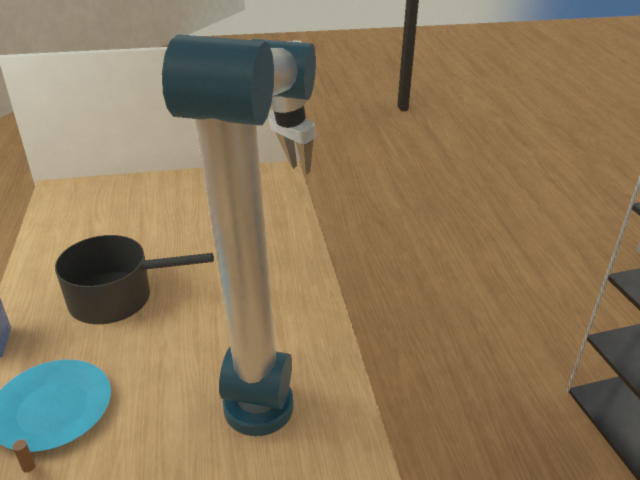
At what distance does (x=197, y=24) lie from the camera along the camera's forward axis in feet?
17.471

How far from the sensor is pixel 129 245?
1580 mm

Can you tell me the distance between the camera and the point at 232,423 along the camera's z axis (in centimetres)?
123.6

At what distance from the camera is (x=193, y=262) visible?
147.3 cm

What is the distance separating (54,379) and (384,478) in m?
0.705

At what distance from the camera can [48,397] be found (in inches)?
51.33

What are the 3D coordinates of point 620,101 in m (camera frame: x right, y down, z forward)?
(1.974, -0.910, 4.234)

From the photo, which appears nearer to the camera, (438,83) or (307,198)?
(307,198)

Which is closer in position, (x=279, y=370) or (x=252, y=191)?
(x=252, y=191)

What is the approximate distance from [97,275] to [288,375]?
649 mm

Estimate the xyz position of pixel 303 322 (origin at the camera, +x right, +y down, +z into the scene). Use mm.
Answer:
(-38, 192, 1497)

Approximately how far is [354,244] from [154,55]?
133.6 cm

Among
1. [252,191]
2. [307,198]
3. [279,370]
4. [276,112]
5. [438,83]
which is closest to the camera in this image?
[252,191]

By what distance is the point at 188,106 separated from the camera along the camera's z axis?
80.6 cm

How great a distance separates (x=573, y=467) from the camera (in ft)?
6.436

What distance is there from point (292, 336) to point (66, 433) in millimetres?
503

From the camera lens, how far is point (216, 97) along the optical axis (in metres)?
0.787
